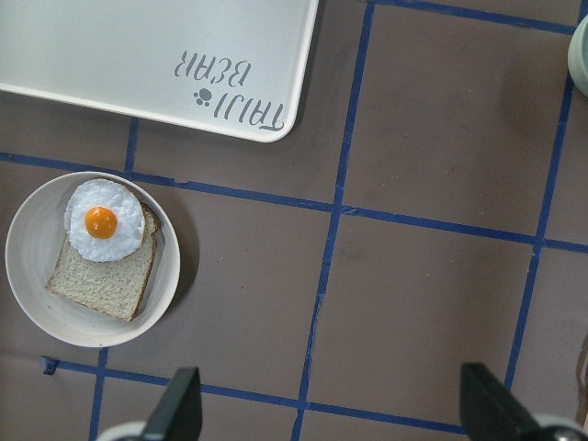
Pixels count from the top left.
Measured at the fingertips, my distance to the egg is 15 in.
